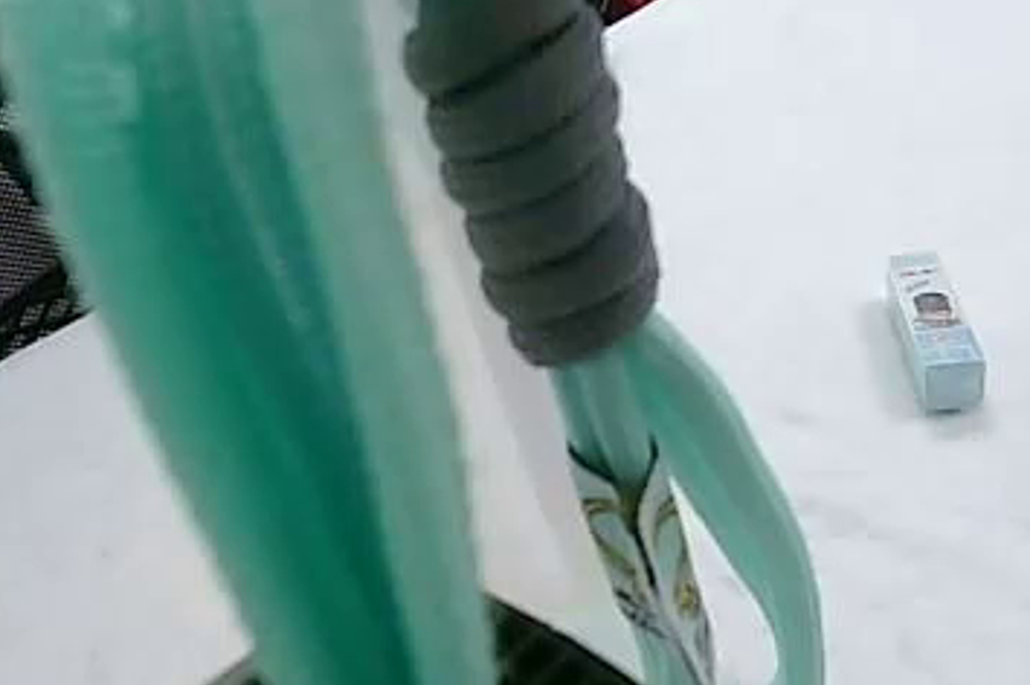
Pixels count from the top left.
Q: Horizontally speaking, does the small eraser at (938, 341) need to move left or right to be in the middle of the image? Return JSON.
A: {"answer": "left"}
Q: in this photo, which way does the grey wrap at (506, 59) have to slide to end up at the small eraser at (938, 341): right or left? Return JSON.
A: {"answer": "right"}
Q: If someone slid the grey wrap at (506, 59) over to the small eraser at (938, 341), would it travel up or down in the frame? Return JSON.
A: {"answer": "down"}
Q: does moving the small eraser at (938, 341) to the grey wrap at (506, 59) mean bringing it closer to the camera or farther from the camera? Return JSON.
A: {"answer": "closer"}
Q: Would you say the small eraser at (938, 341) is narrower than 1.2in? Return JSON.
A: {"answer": true}
